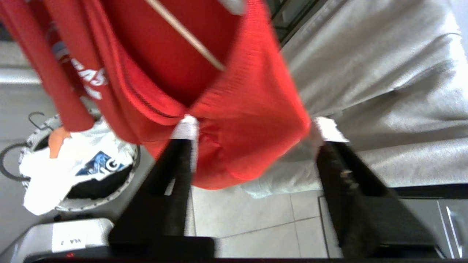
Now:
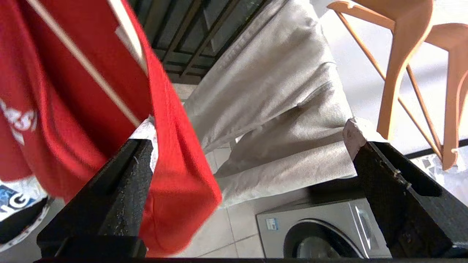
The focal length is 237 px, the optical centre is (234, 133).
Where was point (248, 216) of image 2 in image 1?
[310, 197]
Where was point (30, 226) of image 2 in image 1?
[121, 187]
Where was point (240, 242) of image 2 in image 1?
[300, 222]
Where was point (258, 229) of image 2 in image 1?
[320, 211]
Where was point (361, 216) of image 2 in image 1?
[453, 219]
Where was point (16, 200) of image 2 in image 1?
[110, 164]
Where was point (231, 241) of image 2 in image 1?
[292, 220]
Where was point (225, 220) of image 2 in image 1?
[287, 199]
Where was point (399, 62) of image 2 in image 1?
out of view
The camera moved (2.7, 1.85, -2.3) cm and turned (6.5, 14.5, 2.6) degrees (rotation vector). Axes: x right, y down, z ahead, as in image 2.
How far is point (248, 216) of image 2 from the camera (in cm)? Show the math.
Match in image 1: (310, 197)
Lens distortion: small
With the camera's turn undone = (310, 197) rotated by (-6.5, -14.5, -2.6) degrees = (252, 221)
Shift in y = 221 - 216 = 5 px, too small to triangulate
Depth by eye ≈ 126.0 cm
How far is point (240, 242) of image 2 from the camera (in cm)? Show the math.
Match in image 1: (300, 222)
Lens distortion: small
With the camera's turn undone = (300, 222) rotated by (-6.5, -14.5, -2.6) degrees = (245, 248)
Shift in y = 248 - 242 = 6 px, too small to triangulate
Depth by eye ≈ 121.1 cm
